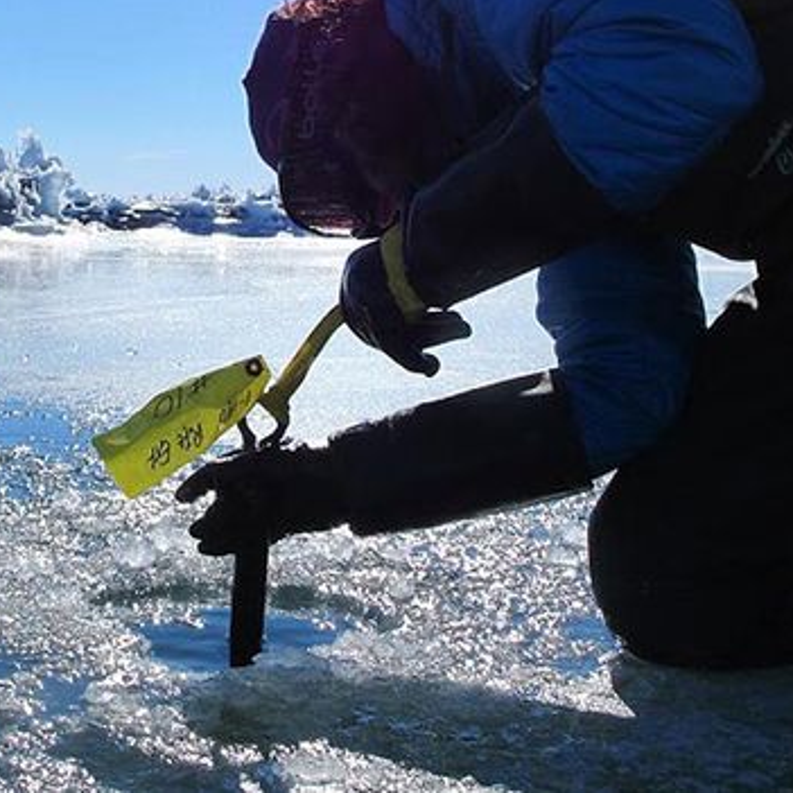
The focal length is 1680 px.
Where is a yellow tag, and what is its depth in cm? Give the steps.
Location: (179, 425)
Opposite edges: (109, 471), (265, 367)
Size in the image = sqrt((265 - 109)**2 + (471 - 367)**2) = 187 px
True size ~ 17.4 cm
Distance from the camera = focal length * true size / size in the image = 1680 * 17.4 / 187 = 156.3 cm
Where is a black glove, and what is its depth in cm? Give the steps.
Location: (263, 498)
Opposite edges: (179, 500), (337, 482)
Size in the image = sqrt((337 - 179)**2 + (500 - 482)**2) = 159 px
True size ~ 14.4 cm
Distance from the camera = focal length * true size / size in the image = 1680 * 14.4 / 159 = 152.2 cm
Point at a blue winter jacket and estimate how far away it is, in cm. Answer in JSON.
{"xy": [602, 59], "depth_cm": 128.3}
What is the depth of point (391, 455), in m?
1.542
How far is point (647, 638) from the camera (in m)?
1.499
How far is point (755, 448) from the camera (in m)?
1.496
